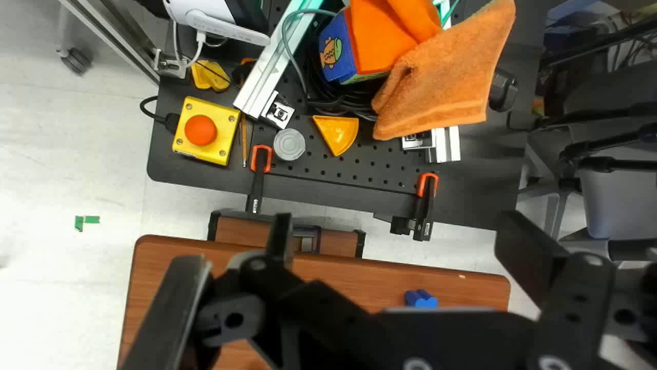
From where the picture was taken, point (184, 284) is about 4.0 inches away.
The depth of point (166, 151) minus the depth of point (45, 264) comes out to -24.0 inches.
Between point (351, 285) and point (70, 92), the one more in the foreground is point (351, 285).
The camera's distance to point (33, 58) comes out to 46.5 inches.
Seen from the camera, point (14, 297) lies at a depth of 47.3 inches.
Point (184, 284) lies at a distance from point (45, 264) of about 56.4 inches.
